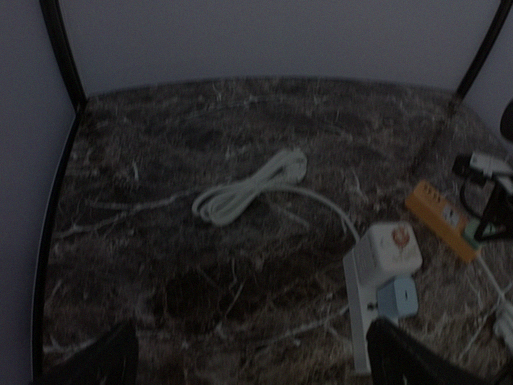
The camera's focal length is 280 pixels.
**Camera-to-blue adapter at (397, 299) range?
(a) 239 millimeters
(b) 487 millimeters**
a

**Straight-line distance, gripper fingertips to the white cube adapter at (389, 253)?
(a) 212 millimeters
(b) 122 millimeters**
a

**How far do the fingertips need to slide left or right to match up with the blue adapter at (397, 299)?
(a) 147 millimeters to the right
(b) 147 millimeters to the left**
a

